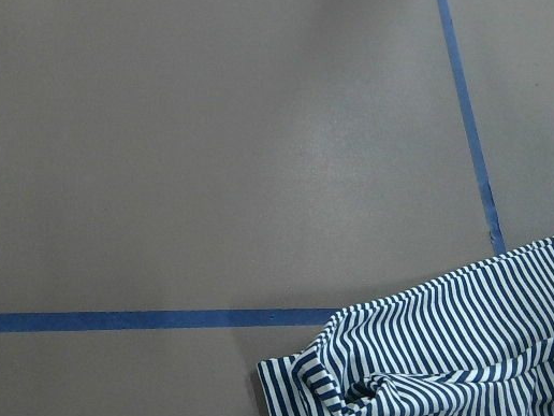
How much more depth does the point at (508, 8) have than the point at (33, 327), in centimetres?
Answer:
18.7 centimeters
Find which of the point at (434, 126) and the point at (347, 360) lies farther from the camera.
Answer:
the point at (434, 126)
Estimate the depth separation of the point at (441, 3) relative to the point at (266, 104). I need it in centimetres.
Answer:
7.9 centimeters
